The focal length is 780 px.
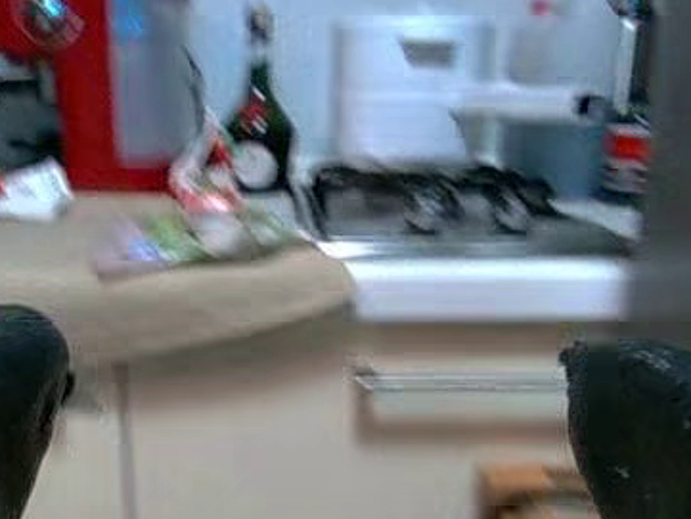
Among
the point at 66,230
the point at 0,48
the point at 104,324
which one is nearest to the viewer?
the point at 104,324

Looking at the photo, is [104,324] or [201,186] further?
[201,186]

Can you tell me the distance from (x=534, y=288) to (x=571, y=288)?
0.028 metres

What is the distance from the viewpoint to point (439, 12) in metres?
1.124

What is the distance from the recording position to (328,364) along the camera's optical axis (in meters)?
0.629

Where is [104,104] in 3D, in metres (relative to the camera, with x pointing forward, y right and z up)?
(0.886, -0.284, 0.182)

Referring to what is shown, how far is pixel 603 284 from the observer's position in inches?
24.62

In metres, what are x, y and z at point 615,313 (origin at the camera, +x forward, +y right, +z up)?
(0.634, 0.208, -0.042)

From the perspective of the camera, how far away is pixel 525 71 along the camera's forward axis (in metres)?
0.983

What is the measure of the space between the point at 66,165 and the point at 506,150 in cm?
52.9

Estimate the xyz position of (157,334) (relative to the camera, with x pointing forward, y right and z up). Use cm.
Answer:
(57.8, -14.4, -5.7)

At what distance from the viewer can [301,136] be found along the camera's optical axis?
113.1 cm

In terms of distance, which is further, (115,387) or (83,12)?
(83,12)

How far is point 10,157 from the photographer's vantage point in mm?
945

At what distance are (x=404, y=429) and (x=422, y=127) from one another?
1.205 ft

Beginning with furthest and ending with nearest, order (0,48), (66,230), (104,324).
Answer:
1. (0,48)
2. (66,230)
3. (104,324)

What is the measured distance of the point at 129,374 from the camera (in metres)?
0.613

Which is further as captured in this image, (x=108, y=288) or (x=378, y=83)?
(x=378, y=83)

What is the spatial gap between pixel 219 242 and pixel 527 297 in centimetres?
24.6

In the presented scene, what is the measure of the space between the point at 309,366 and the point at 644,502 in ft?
1.797

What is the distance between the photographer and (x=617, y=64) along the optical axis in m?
1.004

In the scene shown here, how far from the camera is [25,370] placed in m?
0.083

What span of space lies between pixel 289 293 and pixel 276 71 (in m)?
0.593
